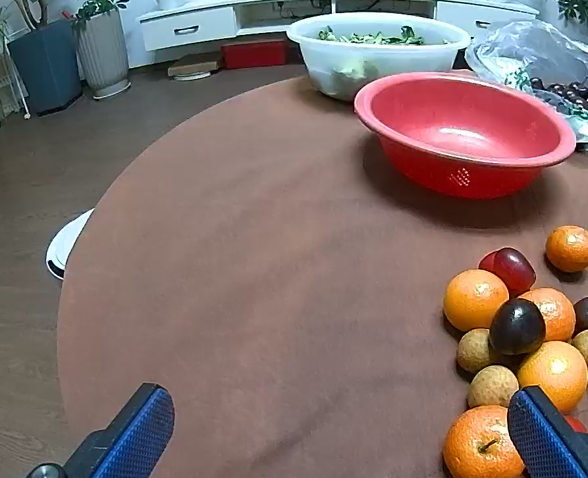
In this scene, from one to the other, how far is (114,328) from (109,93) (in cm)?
225.9

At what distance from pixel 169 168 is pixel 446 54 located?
1.053ft

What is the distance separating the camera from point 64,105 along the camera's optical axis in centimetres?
208.0

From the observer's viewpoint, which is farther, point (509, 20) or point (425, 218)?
point (509, 20)

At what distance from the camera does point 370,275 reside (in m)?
0.257

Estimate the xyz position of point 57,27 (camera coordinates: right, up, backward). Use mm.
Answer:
(-1335, 1184, -1756)

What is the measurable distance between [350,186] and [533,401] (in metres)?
0.264

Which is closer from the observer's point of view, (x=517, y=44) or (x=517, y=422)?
(x=517, y=422)

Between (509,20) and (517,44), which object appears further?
(509,20)

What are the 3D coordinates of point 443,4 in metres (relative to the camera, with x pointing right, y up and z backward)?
(0.663, 1.130, -1.599)

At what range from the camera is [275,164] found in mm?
374

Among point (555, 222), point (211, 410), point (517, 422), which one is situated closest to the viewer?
point (517, 422)

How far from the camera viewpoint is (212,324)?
0.789ft

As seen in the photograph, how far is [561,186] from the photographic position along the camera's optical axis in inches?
12.49

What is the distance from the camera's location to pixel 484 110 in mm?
377

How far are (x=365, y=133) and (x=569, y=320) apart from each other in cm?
28.8

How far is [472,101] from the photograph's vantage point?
0.383 meters

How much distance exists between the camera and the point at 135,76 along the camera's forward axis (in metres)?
2.280

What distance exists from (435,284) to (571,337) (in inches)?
3.69

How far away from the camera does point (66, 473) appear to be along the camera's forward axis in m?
0.064

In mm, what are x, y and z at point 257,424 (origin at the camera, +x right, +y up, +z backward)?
(-20, -92, -188)

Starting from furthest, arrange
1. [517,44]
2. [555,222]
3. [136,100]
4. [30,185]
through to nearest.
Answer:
[136,100] → [30,185] → [517,44] → [555,222]

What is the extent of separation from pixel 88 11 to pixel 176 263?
85.36 inches
